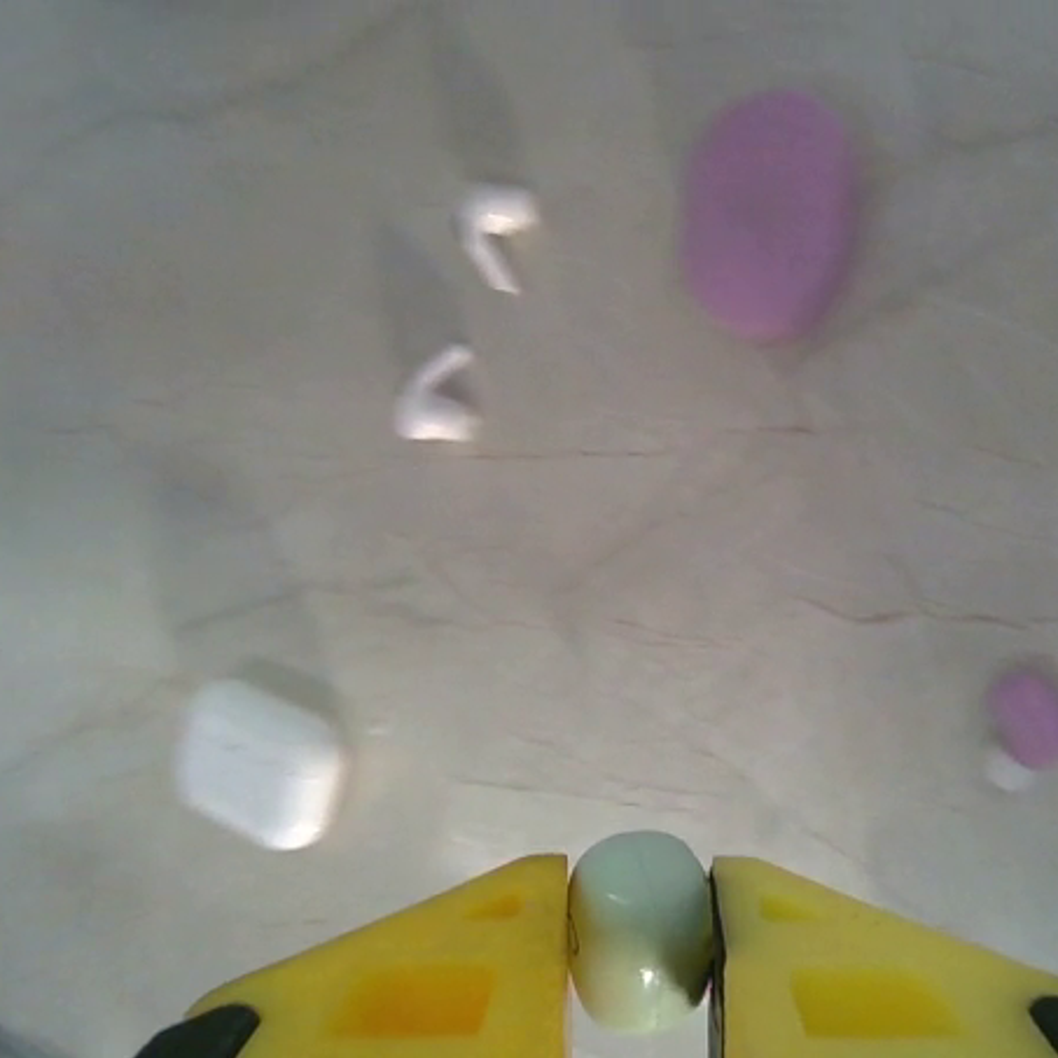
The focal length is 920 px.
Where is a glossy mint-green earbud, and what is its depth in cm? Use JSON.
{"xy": [638, 944], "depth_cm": 8.0}
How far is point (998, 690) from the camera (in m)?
0.226
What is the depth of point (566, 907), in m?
0.080
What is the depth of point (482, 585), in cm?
28.2
